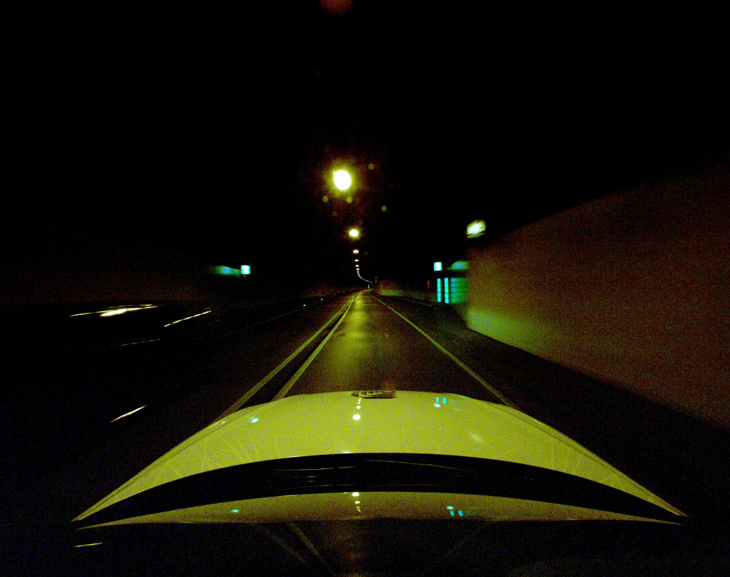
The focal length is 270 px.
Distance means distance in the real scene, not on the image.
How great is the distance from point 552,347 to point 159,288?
33.9 feet

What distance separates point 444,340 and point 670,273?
200 inches

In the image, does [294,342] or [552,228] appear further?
[294,342]

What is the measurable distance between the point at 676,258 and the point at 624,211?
867 mm

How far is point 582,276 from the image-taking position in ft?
13.7

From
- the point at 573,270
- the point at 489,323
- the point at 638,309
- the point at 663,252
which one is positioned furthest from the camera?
the point at 489,323

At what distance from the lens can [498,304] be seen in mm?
6910

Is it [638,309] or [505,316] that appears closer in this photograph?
[638,309]

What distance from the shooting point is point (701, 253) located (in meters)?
2.68

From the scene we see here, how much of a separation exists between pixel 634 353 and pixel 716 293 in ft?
3.66

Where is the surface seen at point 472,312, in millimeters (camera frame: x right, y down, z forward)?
(3217, 789, 8607)

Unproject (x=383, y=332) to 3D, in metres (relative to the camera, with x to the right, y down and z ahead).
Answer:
(0.45, 1.51, 9.13)

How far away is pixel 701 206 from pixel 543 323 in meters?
2.84

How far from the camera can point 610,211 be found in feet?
12.0

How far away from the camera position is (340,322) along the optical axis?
11.8 m

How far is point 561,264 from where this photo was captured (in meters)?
4.61

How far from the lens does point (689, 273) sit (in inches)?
109

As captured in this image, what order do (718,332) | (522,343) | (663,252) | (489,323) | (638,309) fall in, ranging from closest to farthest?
1. (718,332)
2. (663,252)
3. (638,309)
4. (522,343)
5. (489,323)

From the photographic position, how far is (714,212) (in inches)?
101

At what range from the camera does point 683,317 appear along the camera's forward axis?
2.85 metres

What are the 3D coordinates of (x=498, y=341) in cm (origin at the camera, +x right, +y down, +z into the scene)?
(310, 128, 657)

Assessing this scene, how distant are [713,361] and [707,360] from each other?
4 centimetres

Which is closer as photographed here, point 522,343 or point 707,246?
point 707,246
